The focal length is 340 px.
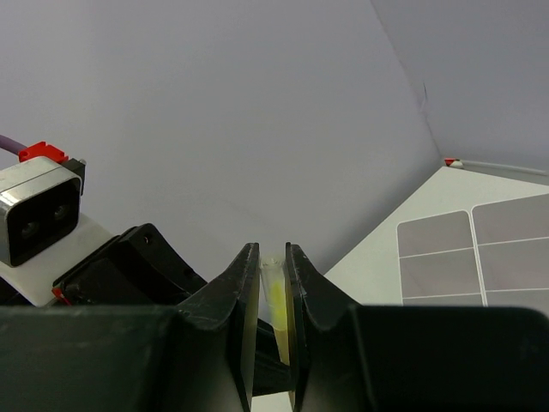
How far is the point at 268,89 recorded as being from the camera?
0.593 meters

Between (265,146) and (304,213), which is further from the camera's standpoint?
(304,213)

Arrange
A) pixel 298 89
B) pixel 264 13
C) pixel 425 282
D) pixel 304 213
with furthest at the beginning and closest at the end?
1. pixel 304 213
2. pixel 298 89
3. pixel 264 13
4. pixel 425 282

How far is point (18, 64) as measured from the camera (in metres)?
0.462

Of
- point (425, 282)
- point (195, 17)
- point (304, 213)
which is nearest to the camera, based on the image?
point (425, 282)

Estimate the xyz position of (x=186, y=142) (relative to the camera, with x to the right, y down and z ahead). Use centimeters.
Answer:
(-14.3, -10.4, 56.8)

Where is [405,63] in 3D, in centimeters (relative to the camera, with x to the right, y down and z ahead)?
(26.3, -27.8, 65.8)

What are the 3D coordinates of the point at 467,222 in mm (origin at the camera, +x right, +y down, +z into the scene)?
(255, 24, 436)

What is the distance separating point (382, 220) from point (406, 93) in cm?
27.2

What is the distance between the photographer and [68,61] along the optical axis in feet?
1.576

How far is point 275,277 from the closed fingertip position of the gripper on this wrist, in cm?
1.2

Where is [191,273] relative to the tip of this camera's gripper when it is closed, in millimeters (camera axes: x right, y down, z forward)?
(-49, 22, 59)

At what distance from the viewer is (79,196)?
0.591 feet

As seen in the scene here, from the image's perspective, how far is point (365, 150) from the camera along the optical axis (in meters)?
0.697

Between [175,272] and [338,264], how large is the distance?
21.44 inches

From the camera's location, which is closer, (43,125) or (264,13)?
(43,125)

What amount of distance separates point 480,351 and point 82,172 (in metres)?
0.205

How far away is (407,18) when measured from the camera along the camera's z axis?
0.577 m

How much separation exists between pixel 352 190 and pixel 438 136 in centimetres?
23.2

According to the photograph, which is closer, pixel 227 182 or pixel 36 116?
pixel 36 116

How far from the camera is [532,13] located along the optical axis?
0.421 m

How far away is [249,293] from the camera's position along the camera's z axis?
0.298 ft

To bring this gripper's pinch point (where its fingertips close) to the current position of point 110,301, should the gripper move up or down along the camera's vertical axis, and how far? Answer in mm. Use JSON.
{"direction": "down", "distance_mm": 28}

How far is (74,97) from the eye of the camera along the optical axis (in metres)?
0.494

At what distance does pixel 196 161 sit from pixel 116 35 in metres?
0.221

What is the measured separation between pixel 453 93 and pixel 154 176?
555mm

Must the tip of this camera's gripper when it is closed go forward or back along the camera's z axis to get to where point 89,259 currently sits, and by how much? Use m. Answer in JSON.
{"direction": "forward", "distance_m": 0.033}
